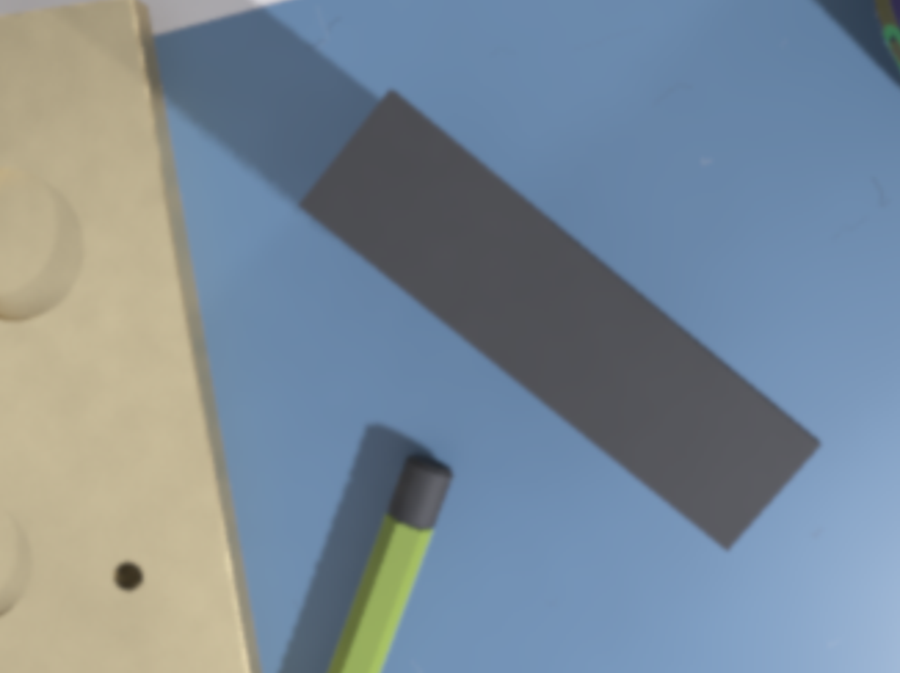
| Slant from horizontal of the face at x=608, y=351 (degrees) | 0 |
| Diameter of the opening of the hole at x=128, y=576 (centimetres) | 0.6 |
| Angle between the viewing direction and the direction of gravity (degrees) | 7 |
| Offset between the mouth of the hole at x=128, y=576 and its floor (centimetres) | 1.1 |
